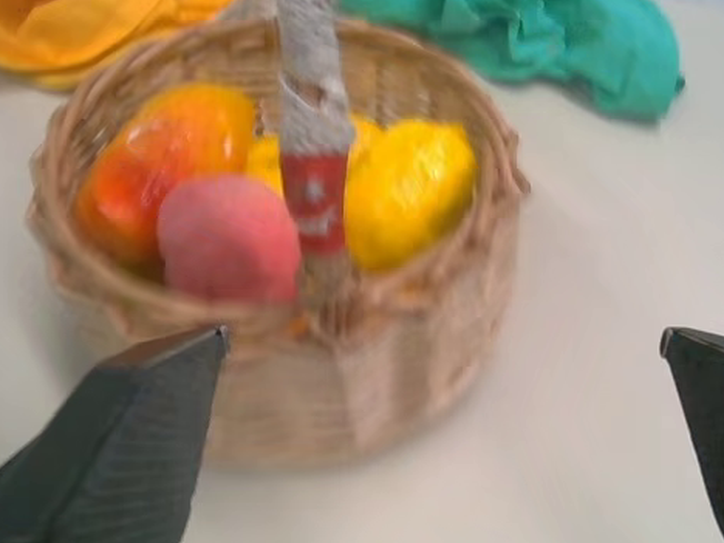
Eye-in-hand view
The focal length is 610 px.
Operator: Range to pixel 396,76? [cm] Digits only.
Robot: 31.8
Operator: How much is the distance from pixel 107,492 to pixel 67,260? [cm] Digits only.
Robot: 18.5
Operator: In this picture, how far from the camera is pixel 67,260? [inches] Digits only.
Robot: 9.0
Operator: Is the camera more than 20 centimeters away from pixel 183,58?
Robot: Yes
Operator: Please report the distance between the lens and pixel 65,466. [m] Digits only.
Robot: 0.061
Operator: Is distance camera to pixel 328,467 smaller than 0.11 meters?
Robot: No
